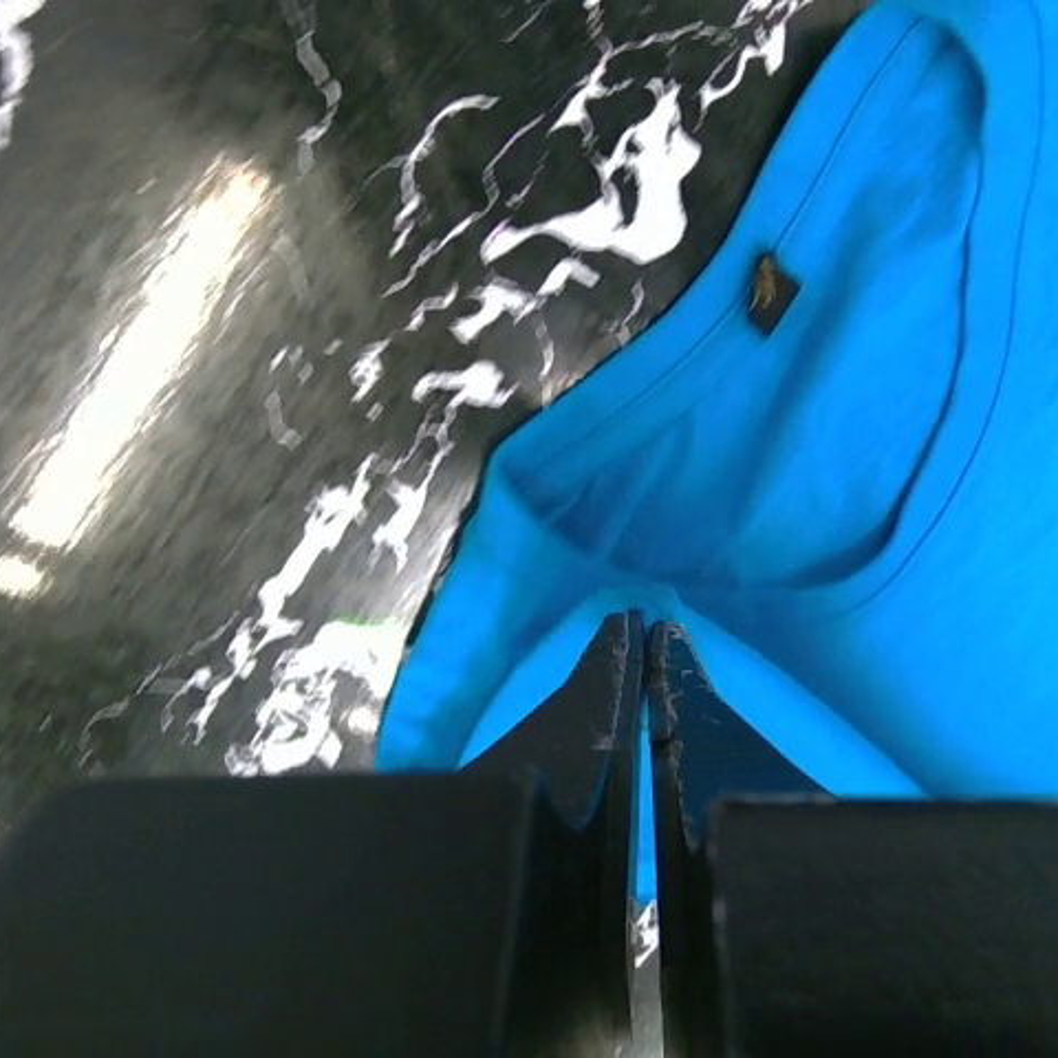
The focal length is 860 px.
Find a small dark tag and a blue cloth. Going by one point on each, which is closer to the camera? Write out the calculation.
Small dark tag: pixel (772, 292), depth ≈ 21.8 cm
Blue cloth: pixel (1001, 527), depth ≈ 26.7 cm
Depths: 21.8 < 26.7
Closer: small dark tag
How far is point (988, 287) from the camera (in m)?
0.236
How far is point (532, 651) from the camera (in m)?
0.222
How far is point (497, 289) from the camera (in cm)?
20.7
